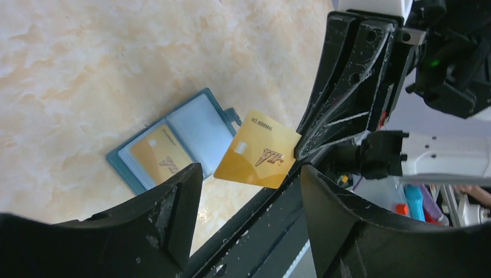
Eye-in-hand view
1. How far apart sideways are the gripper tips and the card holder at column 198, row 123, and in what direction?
left: 6.8 cm
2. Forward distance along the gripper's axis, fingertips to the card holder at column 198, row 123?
15.1 cm
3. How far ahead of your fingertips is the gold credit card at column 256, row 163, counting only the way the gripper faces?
2.7 cm
